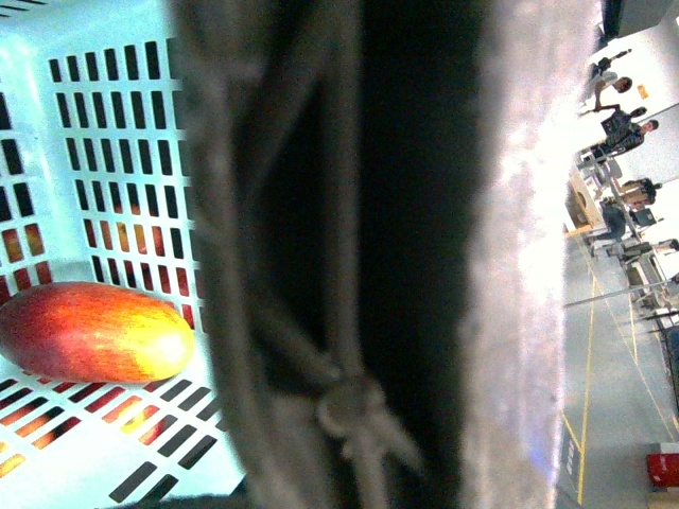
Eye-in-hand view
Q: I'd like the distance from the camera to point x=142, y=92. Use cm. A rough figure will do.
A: 25
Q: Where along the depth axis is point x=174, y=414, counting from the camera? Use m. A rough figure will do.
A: 0.26
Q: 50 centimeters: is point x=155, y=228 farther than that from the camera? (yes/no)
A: no
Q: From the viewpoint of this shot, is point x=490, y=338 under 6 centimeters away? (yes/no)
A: no
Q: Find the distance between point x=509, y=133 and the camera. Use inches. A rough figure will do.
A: 3
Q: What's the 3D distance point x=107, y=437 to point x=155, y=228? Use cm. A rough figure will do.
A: 13
